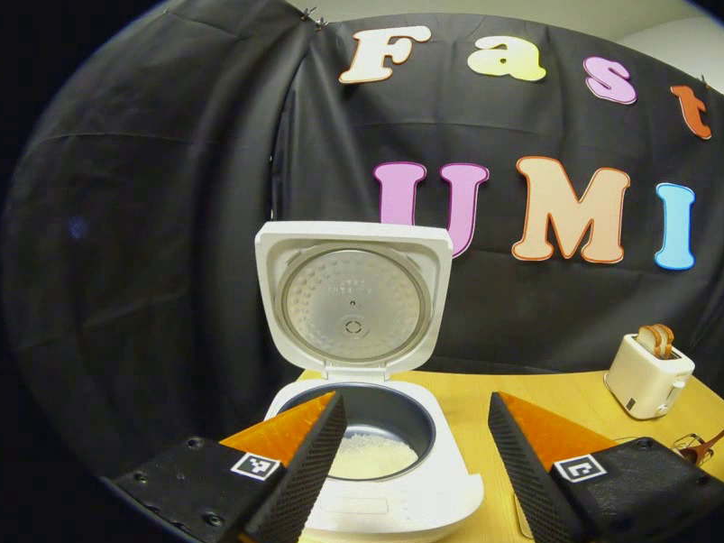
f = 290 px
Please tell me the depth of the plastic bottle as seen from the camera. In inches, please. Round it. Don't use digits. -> Not in the image.
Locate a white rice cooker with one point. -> (386, 483)
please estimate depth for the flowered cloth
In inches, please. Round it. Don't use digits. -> Not in the image.
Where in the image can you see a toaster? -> (647, 375)
